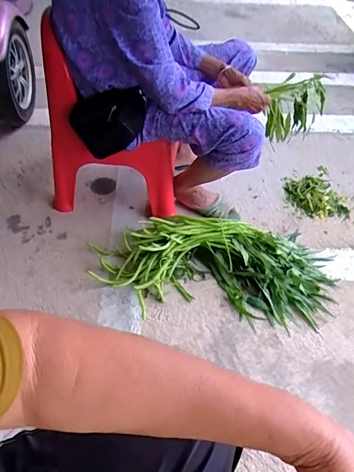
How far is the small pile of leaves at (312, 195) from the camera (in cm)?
141.4
